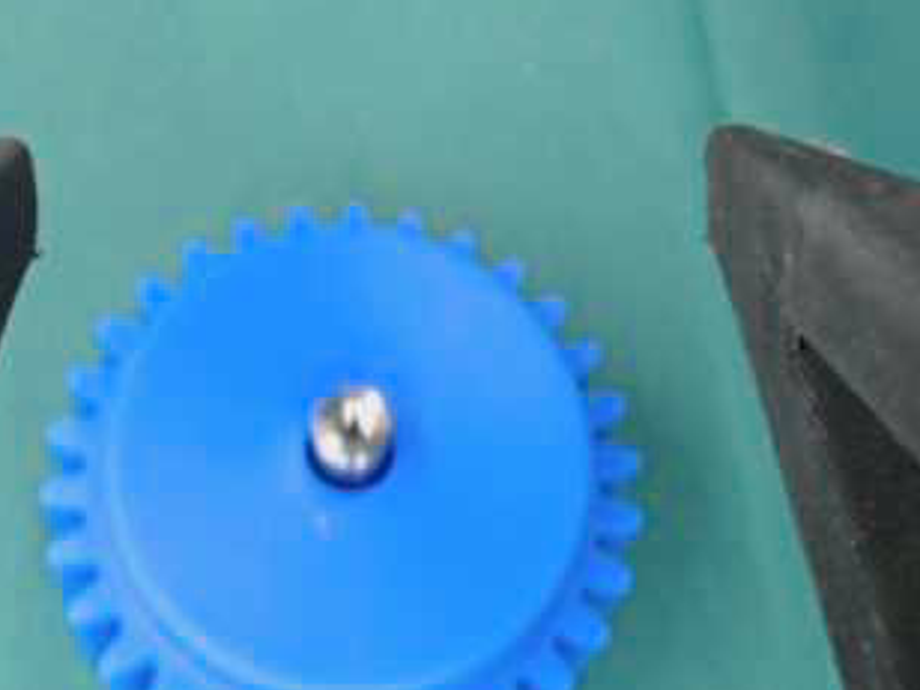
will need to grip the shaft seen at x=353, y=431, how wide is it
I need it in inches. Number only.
0.4
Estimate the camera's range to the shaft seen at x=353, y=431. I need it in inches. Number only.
11.0
